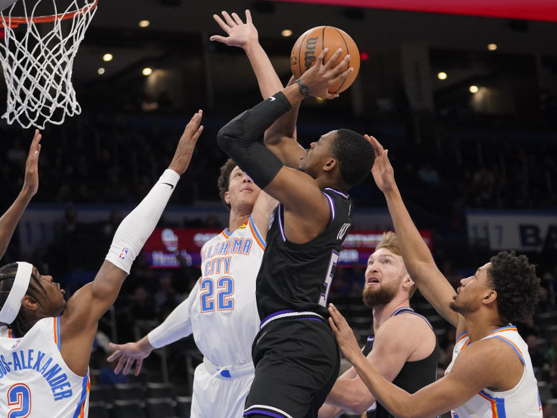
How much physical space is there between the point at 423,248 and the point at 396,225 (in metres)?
0.20

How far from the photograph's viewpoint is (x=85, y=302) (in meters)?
3.76

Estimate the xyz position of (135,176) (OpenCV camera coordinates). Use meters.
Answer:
(-3.02, -0.70, 17.34)

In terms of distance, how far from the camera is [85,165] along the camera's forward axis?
16814 millimetres

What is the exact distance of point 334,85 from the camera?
159 inches

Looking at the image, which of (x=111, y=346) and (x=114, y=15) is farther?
(x=114, y=15)

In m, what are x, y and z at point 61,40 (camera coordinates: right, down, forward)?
(-1.45, -1.12, 5.46)

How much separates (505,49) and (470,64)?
1570mm

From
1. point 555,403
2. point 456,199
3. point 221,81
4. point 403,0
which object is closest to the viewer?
point 403,0

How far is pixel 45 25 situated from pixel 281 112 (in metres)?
3.41

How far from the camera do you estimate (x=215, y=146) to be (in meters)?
19.1

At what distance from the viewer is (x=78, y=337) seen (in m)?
3.76

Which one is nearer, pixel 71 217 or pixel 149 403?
pixel 149 403

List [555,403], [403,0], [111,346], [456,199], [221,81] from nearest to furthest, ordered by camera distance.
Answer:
1. [111,346]
2. [403,0]
3. [555,403]
4. [456,199]
5. [221,81]

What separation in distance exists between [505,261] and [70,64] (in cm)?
299

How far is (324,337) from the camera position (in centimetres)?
372

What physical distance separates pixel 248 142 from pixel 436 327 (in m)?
11.8

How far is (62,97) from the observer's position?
1419 centimetres

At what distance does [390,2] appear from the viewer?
7801mm

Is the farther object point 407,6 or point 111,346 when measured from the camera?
point 407,6

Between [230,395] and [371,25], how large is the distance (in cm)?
1904

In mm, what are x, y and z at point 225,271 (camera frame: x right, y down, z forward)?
(-303, 357, 4709)

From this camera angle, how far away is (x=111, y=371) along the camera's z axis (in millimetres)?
10726
